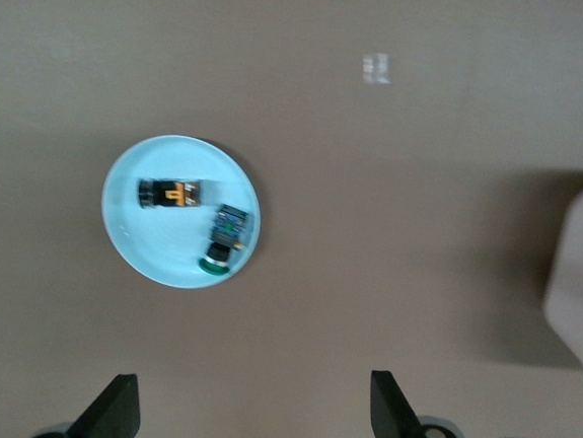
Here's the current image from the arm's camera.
[request] What's the distance to pixel (448,22) from the camera position (centimetres)?
[reply] I'd say 40.5 centimetres.
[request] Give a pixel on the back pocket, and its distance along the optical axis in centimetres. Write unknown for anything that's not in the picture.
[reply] unknown
[request] Pixel (91,217) vs pixel (533,56): is the first one nearer the camera? Yes or no?
[reply] no
[request] Where in the image can you see a plate? Write unknown for anything that's not in the picture.
[reply] (147,253)
